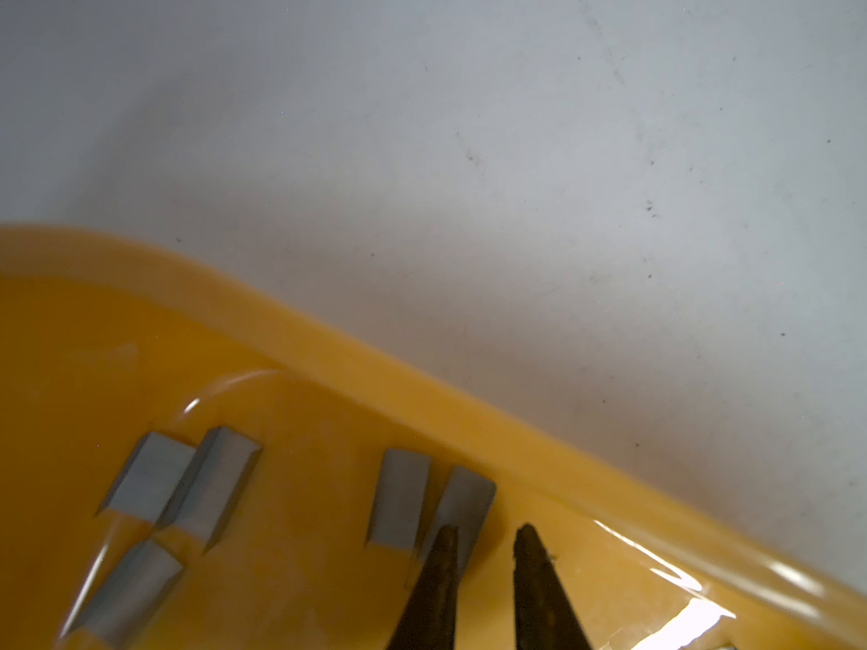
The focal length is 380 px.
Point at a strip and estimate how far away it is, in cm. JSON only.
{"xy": [466, 503], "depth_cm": 10.3}
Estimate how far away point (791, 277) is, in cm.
11.7
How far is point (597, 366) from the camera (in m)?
0.111
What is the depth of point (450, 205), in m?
0.112
